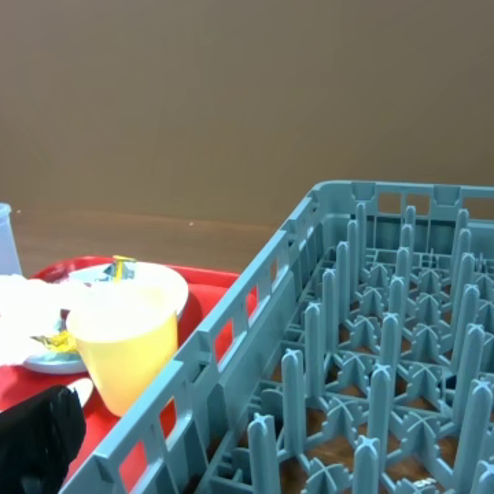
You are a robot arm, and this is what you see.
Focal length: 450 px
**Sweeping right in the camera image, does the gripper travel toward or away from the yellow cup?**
away from

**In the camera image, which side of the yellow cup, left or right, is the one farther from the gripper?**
left

